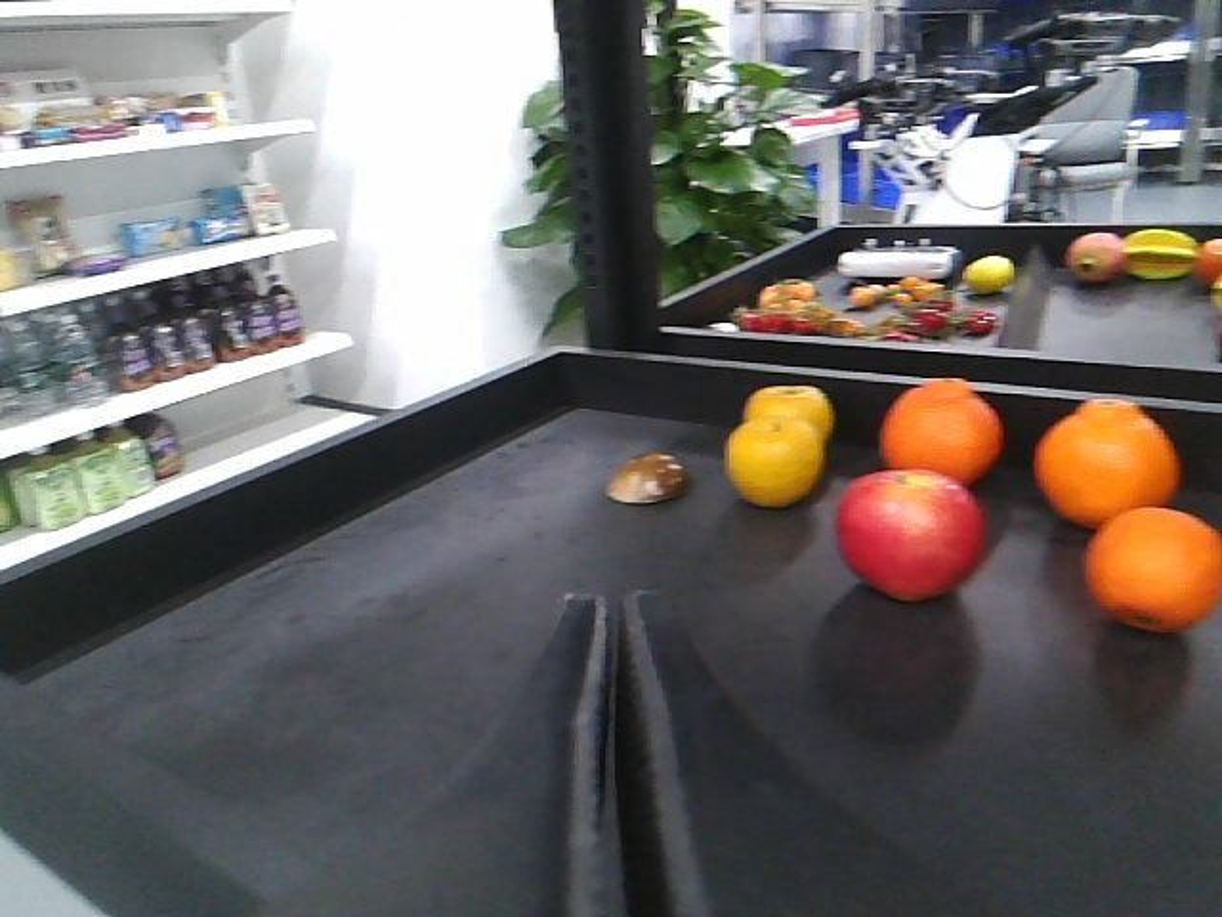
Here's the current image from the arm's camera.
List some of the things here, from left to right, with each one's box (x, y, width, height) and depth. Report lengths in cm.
- white shelf: [0, 229, 336, 88]; 213.6 cm
- white shelf: [0, 118, 315, 52]; 251.1 cm
- clear water bottle: [50, 313, 59, 94]; 229.9 cm
- brown mushroom: [605, 451, 84, 53]; 86.7 cm
- orange fruit: [724, 416, 101, 92]; 79.5 cm
- yellow fruit: [743, 386, 91, 53]; 88.2 cm
- red apple: [836, 470, 151, 132]; 62.2 cm
- orange fruit: [880, 378, 124, 107]; 79.0 cm
- yellow fruit: [962, 256, 54, 38]; 141.7 cm
- orange fruit: [1035, 399, 145, 128]; 69.6 cm
- red apple: [1065, 231, 62, 52]; 139.3 cm
- orange fruit: [1085, 506, 137, 126]; 57.2 cm
- yellow fruit: [1125, 229, 74, 50]; 139.4 cm

